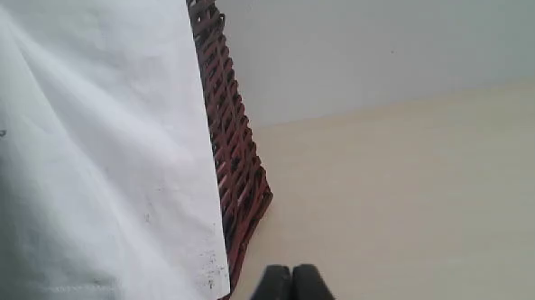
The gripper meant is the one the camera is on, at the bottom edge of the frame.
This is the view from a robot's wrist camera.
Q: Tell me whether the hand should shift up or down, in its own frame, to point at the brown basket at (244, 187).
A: down
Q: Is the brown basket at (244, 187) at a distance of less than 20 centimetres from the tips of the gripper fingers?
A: no
